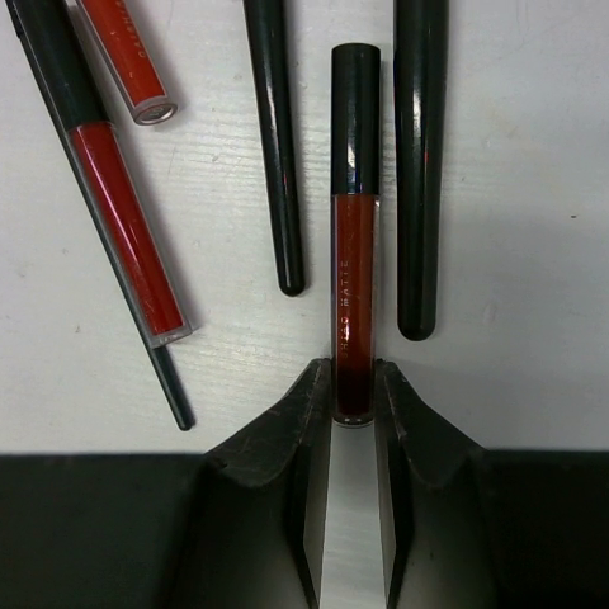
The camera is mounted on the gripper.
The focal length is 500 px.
How long does the dark red gloss tube at (355, 62) measure from end to end? Answer: roughly 102 mm
Before I pick it up, is the dark red gloss tube at (355, 62) wider than 27 mm? Answer: no
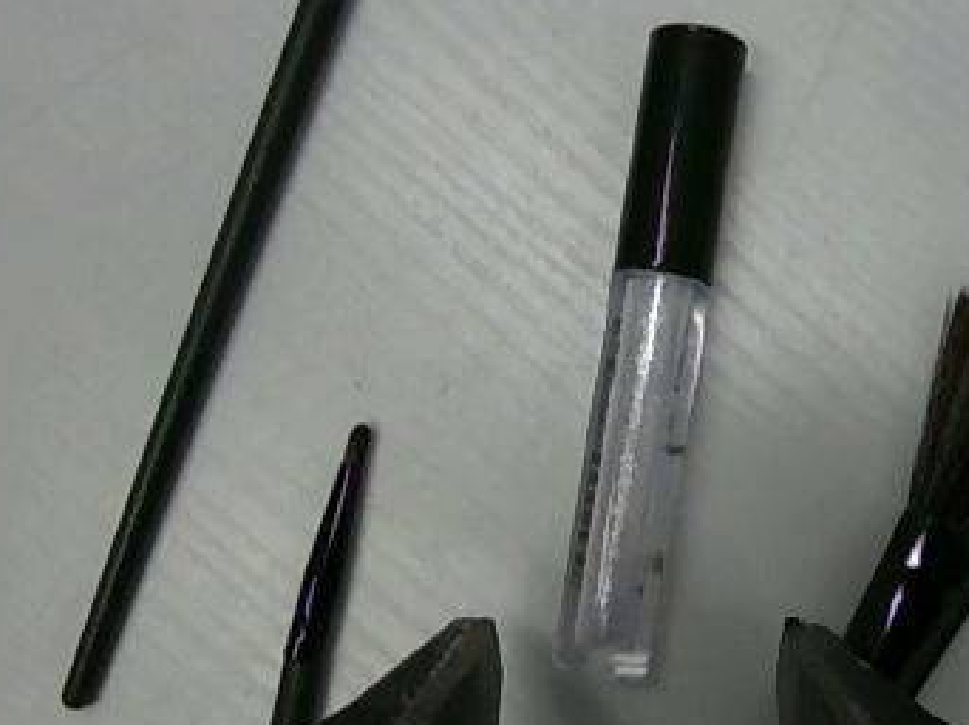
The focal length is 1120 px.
How long does the black cap measure from end to end? Answer: roughly 33 mm
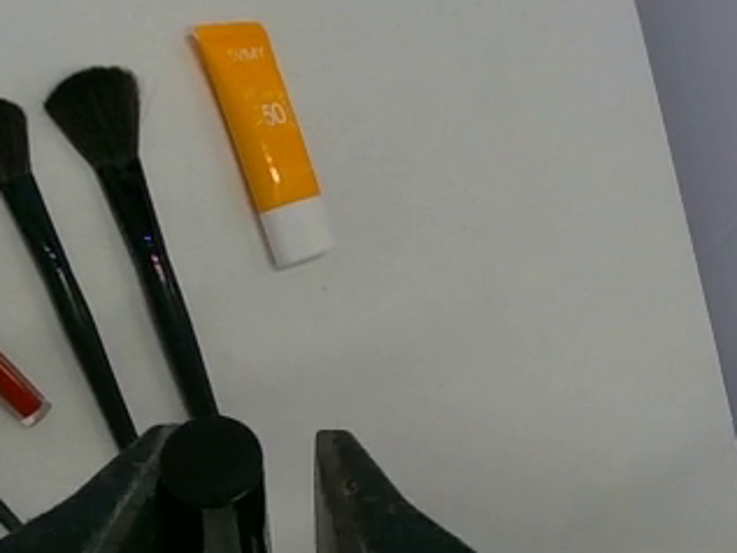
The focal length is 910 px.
How long does the orange-white tube measure from end to end? Answer: roughly 115 mm
